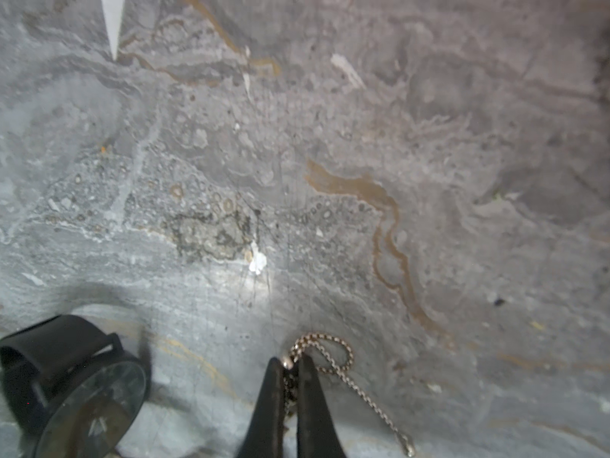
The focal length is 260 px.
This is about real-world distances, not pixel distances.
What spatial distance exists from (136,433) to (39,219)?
0.10 m

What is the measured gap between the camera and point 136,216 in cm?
10.1

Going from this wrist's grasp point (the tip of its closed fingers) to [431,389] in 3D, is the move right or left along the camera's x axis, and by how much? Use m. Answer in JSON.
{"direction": "right", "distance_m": 0.049}

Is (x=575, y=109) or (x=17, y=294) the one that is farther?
(x=17, y=294)

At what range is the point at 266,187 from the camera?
0.296 feet

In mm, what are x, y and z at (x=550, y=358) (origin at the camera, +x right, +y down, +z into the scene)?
(78, 38, 86)

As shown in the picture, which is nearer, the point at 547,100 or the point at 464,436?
the point at 547,100

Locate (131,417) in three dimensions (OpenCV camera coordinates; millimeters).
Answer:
(-75, 76, 108)

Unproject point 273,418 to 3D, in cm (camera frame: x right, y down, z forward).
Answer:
(-0.8, 4.6, 6.7)

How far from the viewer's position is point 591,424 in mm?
88

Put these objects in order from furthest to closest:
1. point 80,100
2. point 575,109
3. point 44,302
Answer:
point 44,302, point 80,100, point 575,109

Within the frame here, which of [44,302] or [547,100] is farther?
[44,302]

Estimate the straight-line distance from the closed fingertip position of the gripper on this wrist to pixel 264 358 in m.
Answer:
0.01

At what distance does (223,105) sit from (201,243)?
4.8 cm

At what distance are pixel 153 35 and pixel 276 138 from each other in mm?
55

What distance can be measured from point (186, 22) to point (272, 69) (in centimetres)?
3.3

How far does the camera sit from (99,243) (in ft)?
0.35

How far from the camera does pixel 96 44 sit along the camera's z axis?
90 mm

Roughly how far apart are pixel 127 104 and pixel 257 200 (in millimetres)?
60

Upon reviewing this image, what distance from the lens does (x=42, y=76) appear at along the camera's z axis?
0.314 ft

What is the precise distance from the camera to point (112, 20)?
0.286ft

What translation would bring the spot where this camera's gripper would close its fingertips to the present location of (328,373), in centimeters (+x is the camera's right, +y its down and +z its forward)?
(1.3, 0.2, 0.4)

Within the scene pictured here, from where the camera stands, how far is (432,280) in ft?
0.29

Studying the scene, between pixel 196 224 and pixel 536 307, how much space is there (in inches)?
4.63

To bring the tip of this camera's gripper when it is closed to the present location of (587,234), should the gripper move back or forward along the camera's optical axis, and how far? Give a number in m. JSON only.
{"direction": "back", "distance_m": 0.018}

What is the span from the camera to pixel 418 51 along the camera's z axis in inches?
2.97

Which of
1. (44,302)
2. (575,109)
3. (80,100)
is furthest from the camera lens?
(44,302)
